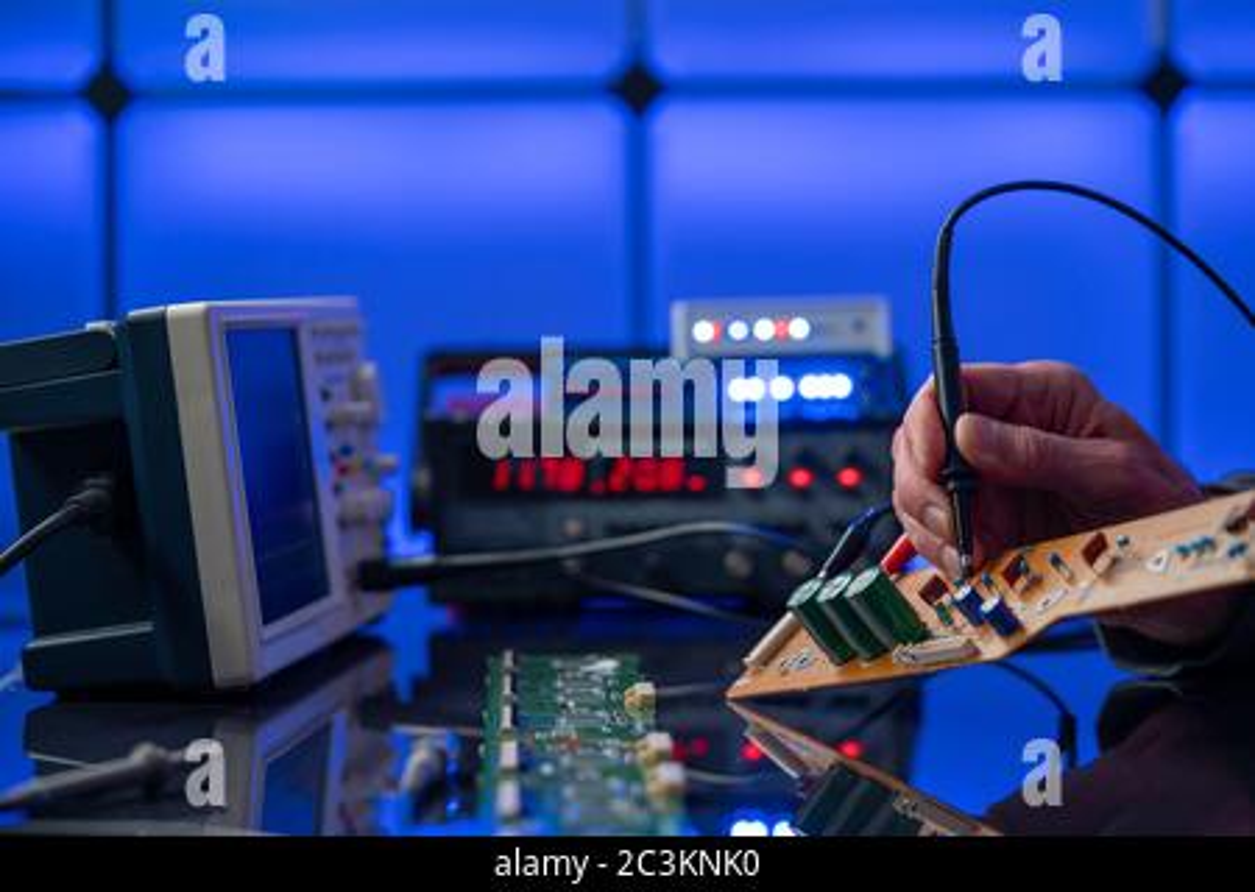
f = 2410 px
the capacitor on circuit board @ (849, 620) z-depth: 83.5cm
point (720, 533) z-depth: 115.9cm
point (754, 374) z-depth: 118.3cm
